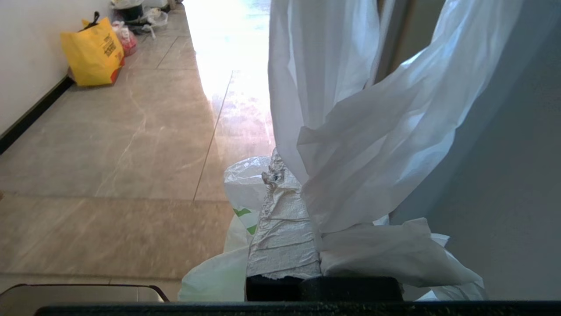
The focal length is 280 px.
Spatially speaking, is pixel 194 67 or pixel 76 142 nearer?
pixel 76 142

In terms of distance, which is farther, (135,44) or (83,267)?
(135,44)

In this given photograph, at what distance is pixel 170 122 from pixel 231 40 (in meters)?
0.805

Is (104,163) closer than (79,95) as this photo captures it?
Yes

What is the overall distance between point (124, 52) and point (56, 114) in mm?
543

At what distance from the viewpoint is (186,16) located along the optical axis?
2034 millimetres

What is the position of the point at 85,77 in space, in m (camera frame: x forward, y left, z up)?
(1.324, 0.922, 0.386)

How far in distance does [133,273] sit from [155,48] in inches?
54.41

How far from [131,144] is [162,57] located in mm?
722

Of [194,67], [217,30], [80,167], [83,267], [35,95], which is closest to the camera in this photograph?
[83,267]

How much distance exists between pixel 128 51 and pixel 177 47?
272 mm

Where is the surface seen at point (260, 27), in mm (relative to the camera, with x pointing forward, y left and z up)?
(1887, 137, 877)

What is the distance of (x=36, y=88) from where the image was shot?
1.217 m

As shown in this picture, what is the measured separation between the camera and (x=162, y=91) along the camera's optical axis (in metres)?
1.368

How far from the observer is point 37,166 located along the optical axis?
3.354 ft

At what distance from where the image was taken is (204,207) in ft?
2.968

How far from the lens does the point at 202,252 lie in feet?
2.620

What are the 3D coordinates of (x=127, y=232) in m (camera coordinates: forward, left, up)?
(0.840, 0.458, -0.221)

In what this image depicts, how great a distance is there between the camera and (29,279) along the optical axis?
2.455ft

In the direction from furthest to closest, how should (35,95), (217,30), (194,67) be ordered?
(217,30) > (194,67) > (35,95)

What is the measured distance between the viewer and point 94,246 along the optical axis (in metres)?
0.808

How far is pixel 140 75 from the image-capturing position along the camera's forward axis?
1471mm

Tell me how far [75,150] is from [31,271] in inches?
19.06
